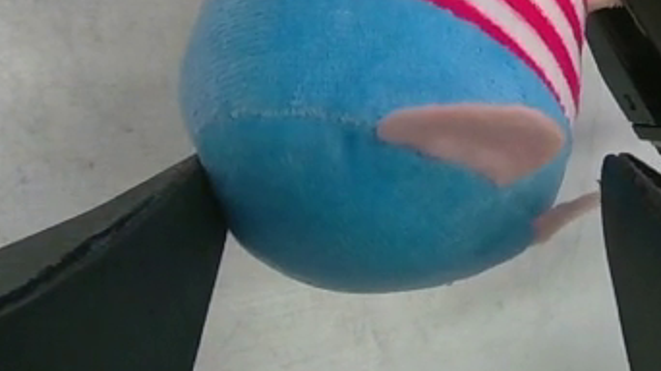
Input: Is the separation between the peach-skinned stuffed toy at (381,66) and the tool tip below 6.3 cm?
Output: Yes
